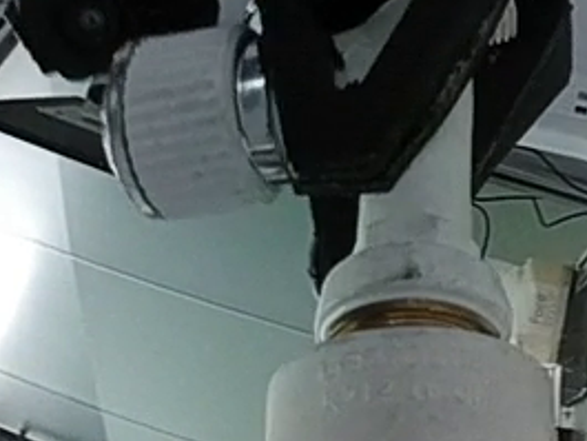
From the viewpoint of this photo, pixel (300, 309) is 1885mm away.
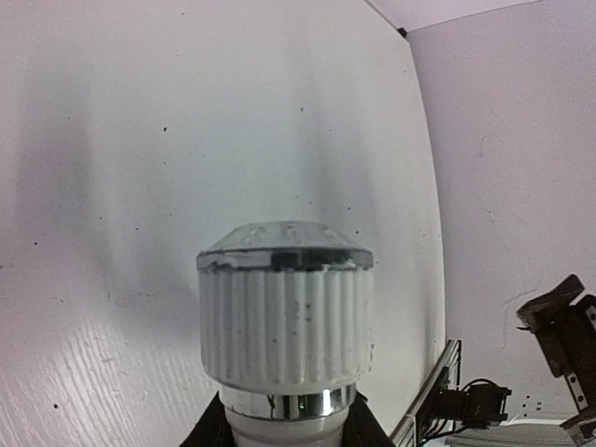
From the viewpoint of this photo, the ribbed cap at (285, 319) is 57mm away.
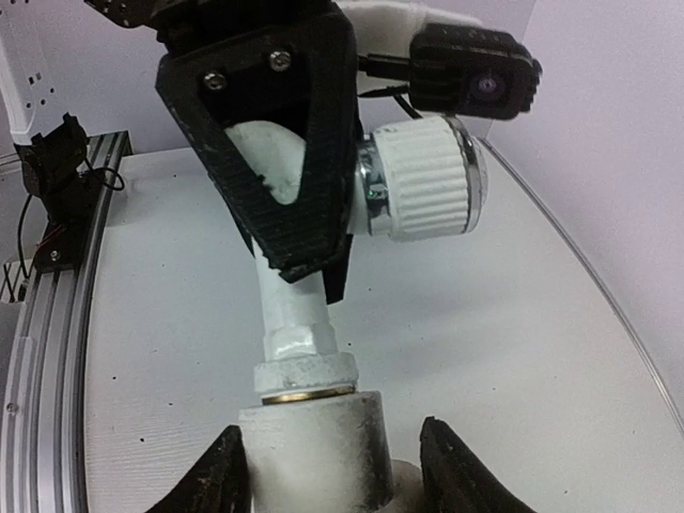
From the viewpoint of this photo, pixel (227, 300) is 399mm away.
